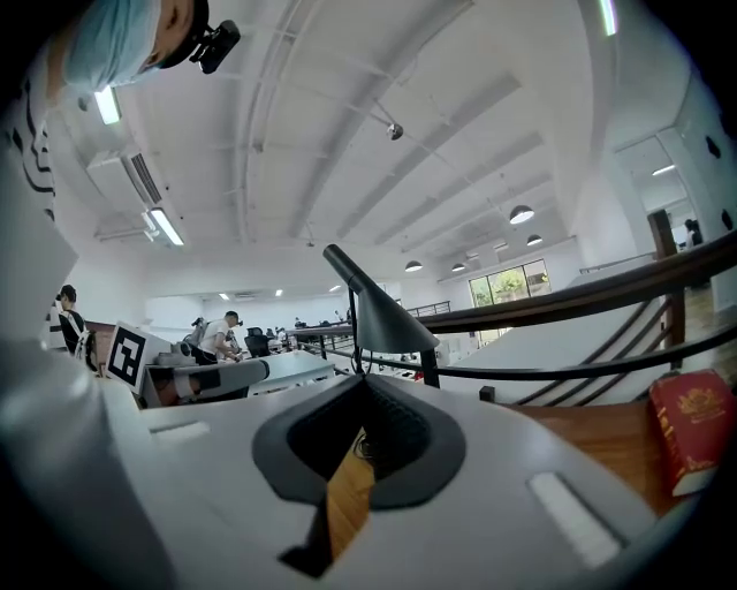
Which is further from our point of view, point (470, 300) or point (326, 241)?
point (470, 300)

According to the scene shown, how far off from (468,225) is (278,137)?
5696mm

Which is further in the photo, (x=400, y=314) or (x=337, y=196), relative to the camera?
(x=337, y=196)

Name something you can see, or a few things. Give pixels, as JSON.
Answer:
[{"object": "book", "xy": [690, 426]}]

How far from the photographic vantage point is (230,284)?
4062 mm

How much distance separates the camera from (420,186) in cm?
358.9

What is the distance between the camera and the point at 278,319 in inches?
248.57

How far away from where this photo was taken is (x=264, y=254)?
4392 millimetres

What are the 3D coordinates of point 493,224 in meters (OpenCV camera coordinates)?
(4.456, -2.306, 5.052)

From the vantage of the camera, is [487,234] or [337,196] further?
[487,234]

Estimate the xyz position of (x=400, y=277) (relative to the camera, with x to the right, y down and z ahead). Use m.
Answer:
(1.243, -0.473, 6.157)

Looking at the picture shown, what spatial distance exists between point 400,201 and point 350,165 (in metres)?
1.716

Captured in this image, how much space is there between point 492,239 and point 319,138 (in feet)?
20.732

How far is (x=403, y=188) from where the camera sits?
361.0 centimetres

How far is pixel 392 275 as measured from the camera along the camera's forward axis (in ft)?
19.852

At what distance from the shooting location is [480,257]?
5530 mm

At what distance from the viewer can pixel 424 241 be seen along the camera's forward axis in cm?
588.7

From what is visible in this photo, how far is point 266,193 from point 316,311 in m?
4.700
